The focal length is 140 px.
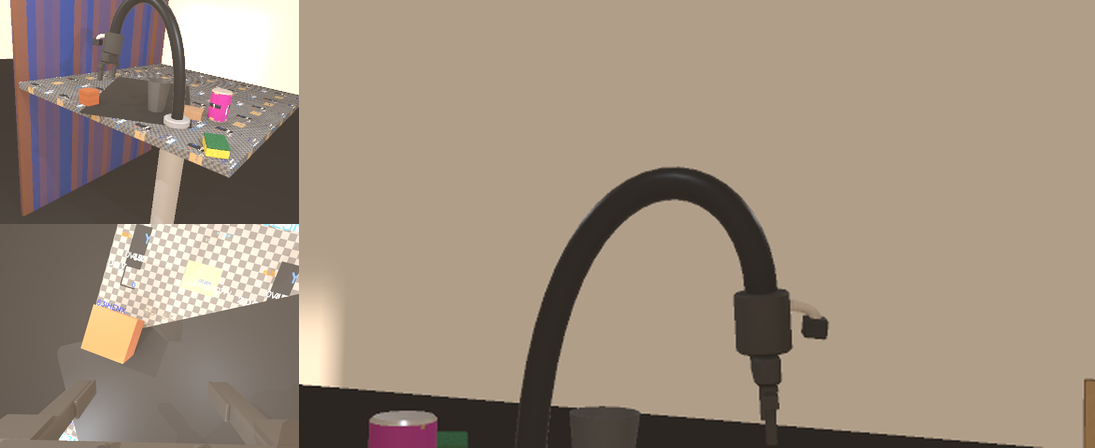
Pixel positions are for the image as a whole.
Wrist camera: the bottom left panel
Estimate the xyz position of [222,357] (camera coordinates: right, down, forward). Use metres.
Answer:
(0.101, 0.029, 0.198)

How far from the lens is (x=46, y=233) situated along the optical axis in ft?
3.12

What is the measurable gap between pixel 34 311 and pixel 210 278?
1201 mm

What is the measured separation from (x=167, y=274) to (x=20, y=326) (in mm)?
1252

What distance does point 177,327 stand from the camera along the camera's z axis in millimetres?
202

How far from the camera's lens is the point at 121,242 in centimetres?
20.3

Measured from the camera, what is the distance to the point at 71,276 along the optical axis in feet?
3.13

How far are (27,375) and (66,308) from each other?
57.9cm

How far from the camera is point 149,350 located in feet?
0.69

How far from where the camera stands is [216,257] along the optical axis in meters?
0.19

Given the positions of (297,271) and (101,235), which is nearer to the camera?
(297,271)

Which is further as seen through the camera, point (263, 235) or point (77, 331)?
point (77, 331)

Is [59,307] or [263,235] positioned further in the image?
[59,307]

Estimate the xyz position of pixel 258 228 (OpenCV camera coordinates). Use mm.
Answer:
(138, -137, 182)

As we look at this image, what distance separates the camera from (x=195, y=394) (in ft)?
0.68

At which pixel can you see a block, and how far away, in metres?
(112, 334), 0.159 metres

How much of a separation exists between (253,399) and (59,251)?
4.059 ft

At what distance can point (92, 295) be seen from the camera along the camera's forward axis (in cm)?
94.6
